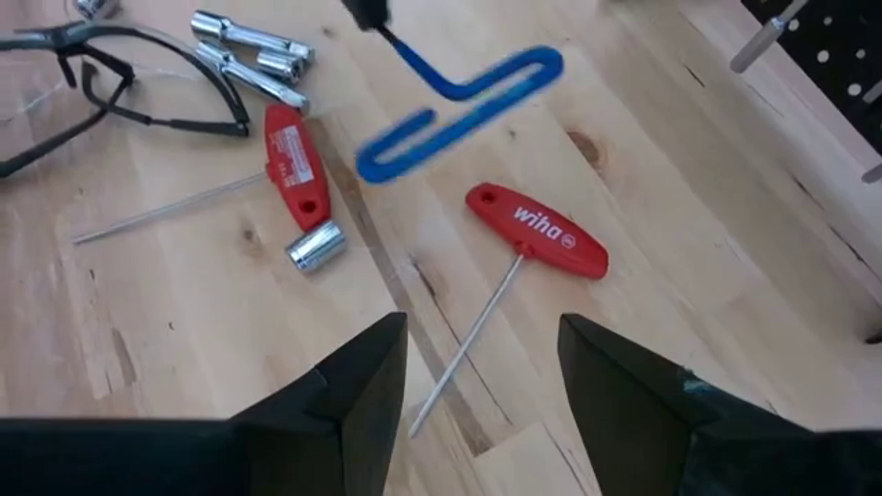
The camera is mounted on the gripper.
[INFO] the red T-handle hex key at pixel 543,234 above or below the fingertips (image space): above
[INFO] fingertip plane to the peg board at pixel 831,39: 16 centimeters
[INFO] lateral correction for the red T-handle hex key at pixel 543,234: right
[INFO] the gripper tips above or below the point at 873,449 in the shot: above
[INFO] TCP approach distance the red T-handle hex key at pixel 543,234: 11 centimeters
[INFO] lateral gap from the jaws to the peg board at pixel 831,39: 19 centimeters right
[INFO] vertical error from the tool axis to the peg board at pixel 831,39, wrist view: 8 centimeters up
